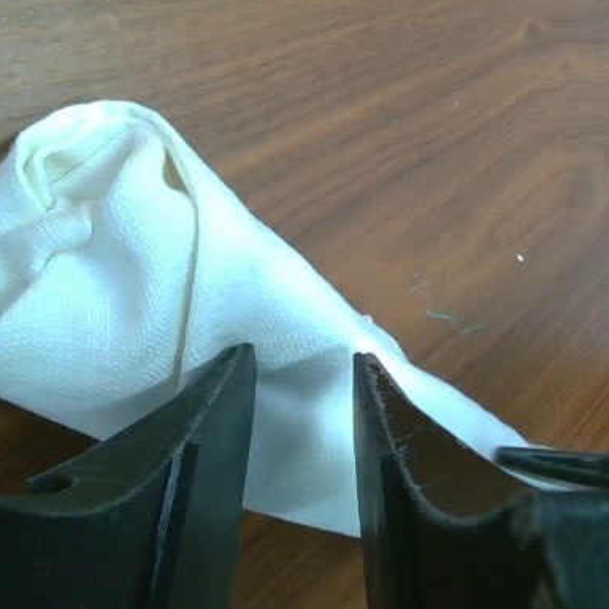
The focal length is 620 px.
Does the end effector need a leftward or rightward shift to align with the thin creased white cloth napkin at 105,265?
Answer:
left
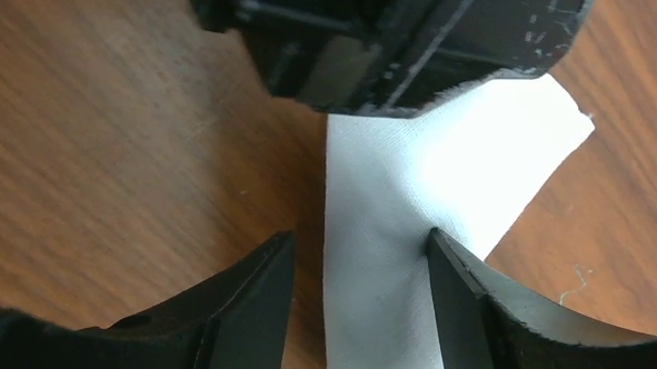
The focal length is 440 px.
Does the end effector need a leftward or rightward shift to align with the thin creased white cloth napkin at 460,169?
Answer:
right
